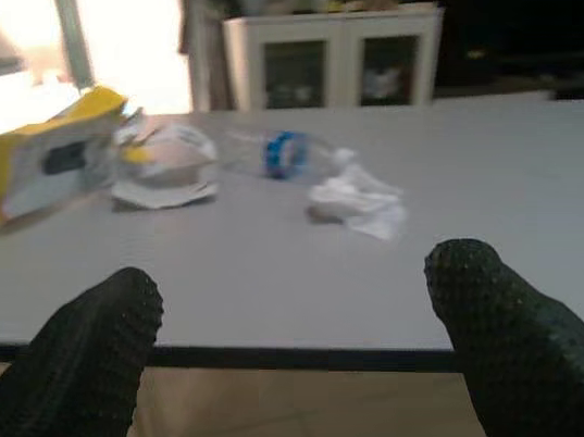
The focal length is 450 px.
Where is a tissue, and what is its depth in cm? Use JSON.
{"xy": [359, 202], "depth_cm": 33.5}
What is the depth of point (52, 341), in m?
0.067
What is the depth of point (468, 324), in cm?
8.3
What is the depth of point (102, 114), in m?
0.415
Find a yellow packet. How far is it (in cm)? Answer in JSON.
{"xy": [36, 160], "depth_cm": 38.7}
